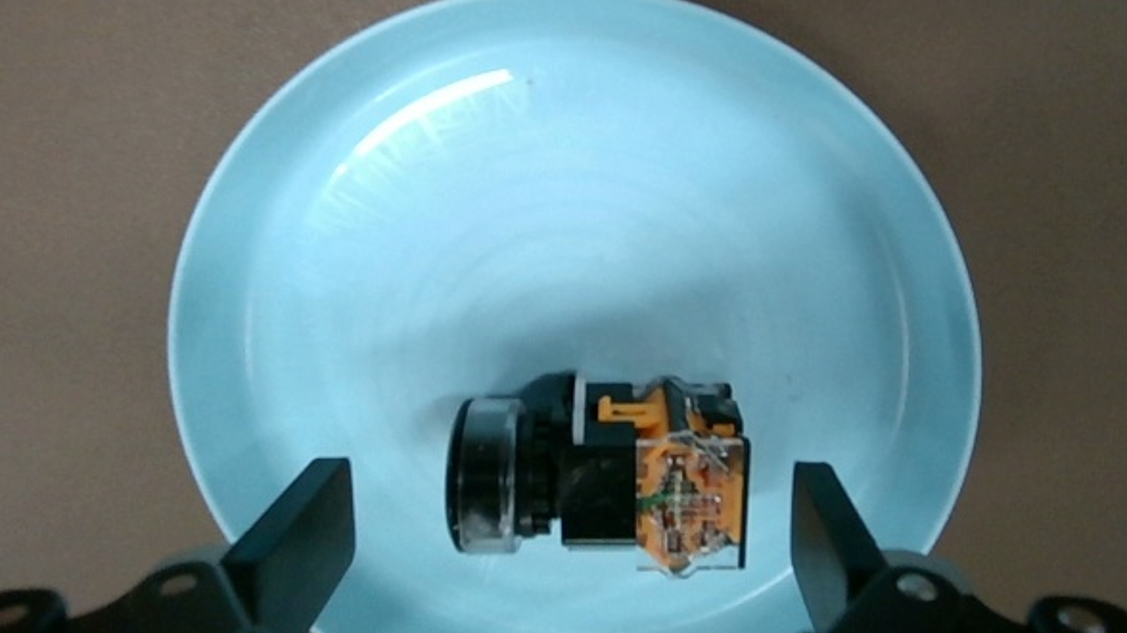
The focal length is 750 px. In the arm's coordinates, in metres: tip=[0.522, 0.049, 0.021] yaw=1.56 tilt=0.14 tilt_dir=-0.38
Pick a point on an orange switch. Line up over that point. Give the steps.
Orange switch: at (633, 492)
Spot straight below the gripper: (572, 502)
Error right in the picture ≈ 0.014 m
Error up in the picture ≈ 0.003 m
Picture right, in the arm's axes = (cos(yaw), sin(yaw)) = (cos(1.56), sin(1.56)) = (0.011, 1.000)
Picture up, in the arm's axes = (-sin(yaw), cos(yaw)) = (-1.000, 0.011)
Move = error right · picture right + error up · picture up = 0.014 · (0.011, 1.000) + 0.003 · (-1.000, 0.011) = (-0.003, 0.014) m
Target = tip + move = (0.522, 0.049) + (-0.003, 0.014) = (0.519, 0.063) m
Length of the move = √((-0.003)² + 0.014²) = 0.014 m
Already lined up (within 0.02 m)? 0.014 < 0.02, so yes
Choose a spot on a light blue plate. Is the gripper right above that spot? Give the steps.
Light blue plate: at (575, 194)
Spot straight below the gripper: (572, 502)
Error right in the picture ≈ 0.000 m
Error up in the picture ≈ 0.064 m
Picture right, in the arm's axes = (cos(yaw), sin(yaw)) = (cos(1.56), sin(1.56)) = (0.011, 1.000)
Picture up, in the arm's axes = (-sin(yaw), cos(yaw)) = (-1.000, 0.011)
Move = error right · picture right + error up · picture up = 0.000 · (0.011, 1.000) + 0.064 · (-1.000, 0.011) = (-0.064, 0.001) m
Target = tip + move = (0.522, 0.049) + (-0.064, 0.001) = (0.458, 0.050) m
Length of the move = √((-0.064)² + 0.001²) = 0.064 m
Lined up (within 0.02 m)? 0.064 ≥ 0.02, so no
